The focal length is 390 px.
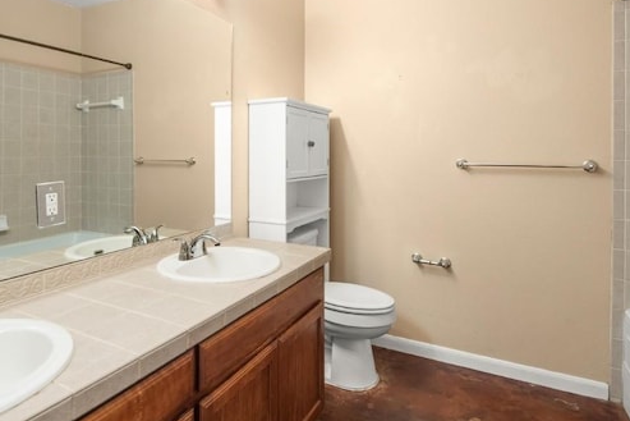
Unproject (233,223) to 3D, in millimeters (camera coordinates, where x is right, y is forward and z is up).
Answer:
(-437, 2052, -65)

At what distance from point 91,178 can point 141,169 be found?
228mm

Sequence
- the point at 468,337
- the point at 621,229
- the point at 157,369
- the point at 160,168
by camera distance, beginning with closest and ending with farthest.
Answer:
the point at 157,369 → the point at 160,168 → the point at 621,229 → the point at 468,337

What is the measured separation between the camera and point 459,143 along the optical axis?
2271mm

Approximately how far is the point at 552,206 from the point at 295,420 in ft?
5.39

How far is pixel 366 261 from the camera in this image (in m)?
2.57

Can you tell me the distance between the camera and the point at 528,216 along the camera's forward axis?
7.14 ft

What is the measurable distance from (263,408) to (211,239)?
2.14 ft

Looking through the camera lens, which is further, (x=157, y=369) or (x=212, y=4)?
(x=212, y=4)

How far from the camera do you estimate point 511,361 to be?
2283 millimetres

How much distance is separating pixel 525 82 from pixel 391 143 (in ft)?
2.47

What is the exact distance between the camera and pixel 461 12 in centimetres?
220

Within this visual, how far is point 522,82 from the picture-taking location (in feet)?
6.95

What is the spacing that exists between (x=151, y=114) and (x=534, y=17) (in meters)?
1.96

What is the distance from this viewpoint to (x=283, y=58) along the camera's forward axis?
92.5 inches

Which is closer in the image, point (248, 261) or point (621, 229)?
point (248, 261)

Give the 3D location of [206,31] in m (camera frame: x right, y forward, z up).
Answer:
(-0.52, 1.80, 0.85)

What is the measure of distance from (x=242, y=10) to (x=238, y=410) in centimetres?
183

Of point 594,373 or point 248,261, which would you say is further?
point 594,373

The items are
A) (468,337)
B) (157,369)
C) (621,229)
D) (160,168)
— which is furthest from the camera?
(468,337)

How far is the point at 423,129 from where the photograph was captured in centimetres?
234

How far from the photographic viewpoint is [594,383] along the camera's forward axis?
2129 millimetres

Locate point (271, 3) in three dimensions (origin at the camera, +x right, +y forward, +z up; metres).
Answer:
(-0.25, 2.20, 1.20)
